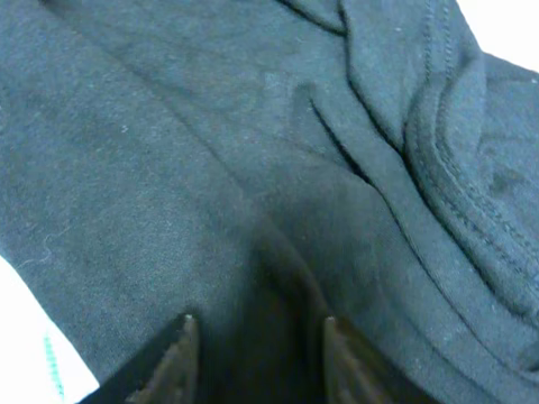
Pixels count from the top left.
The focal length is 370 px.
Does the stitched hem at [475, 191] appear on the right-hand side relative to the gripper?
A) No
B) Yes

B)

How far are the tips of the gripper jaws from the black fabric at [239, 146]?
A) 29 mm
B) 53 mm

B)

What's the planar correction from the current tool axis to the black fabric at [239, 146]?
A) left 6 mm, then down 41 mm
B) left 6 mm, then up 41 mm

B)

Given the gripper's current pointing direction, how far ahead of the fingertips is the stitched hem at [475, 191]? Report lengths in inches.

0.9 in

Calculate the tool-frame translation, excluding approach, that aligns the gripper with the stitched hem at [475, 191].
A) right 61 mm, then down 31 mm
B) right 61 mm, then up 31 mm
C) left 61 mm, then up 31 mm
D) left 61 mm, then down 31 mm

B)

